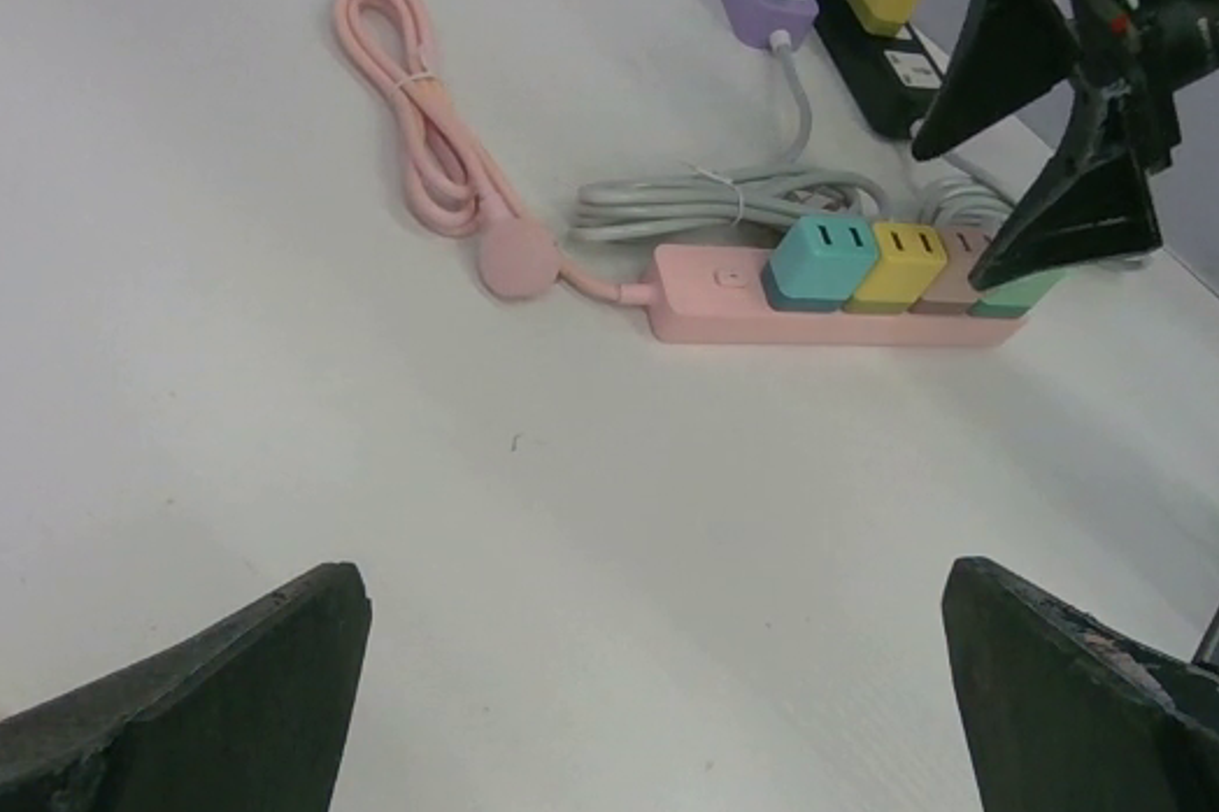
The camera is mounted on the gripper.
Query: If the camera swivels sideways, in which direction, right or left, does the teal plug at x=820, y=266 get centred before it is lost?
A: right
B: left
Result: A
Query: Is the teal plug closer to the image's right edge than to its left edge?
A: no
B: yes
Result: B
